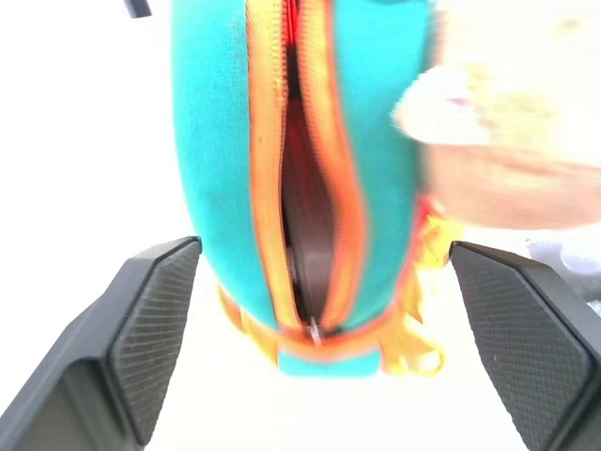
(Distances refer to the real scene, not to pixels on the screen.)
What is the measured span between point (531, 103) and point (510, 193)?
0.02 meters

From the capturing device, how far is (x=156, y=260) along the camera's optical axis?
77 millimetres

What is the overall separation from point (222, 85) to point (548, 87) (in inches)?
3.26

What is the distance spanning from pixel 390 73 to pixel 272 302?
0.08m

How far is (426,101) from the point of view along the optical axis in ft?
0.31

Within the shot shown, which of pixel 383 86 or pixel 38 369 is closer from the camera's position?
pixel 38 369

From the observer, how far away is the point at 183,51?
0.329ft

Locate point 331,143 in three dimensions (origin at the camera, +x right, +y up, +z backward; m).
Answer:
(0.009, 0.024, -0.106)

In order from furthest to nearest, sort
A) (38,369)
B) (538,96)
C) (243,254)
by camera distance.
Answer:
1. (243,254)
2. (538,96)
3. (38,369)

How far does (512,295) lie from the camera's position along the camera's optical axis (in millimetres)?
76

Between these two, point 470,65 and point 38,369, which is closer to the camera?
point 38,369

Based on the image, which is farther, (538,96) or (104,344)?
(538,96)

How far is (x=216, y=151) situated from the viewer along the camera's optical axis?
10.8cm

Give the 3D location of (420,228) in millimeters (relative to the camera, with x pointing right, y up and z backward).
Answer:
(39, -1, -120)

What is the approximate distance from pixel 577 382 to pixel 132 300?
7.6 centimetres

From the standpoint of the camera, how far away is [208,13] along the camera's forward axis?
0.10 m

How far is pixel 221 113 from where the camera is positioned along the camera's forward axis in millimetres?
103

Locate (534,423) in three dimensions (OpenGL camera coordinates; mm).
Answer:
(44, -37, -69)

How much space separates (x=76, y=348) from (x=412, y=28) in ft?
0.34

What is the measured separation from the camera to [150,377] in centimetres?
7.2

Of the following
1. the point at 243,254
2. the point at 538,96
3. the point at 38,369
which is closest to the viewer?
the point at 38,369

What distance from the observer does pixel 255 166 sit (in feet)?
0.36

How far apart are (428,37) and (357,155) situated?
35 mm
